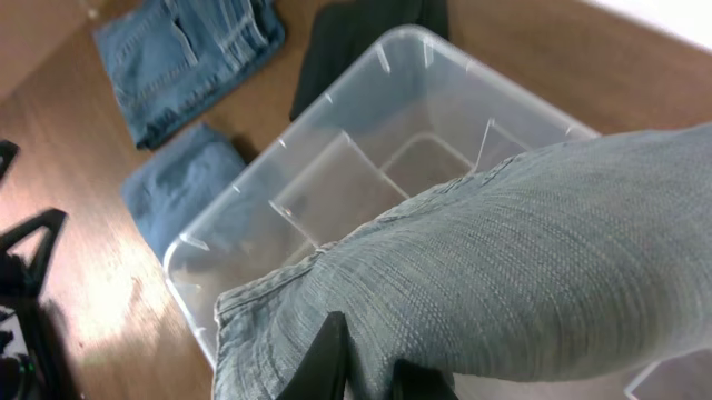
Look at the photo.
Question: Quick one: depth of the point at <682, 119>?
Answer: 33.1 cm

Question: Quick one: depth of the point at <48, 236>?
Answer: 29.8 cm

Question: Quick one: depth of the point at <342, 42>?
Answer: 44.0 cm

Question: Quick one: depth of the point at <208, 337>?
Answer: 24.6 cm

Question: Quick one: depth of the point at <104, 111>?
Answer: 58.9 cm

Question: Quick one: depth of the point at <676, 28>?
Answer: 35.1 cm

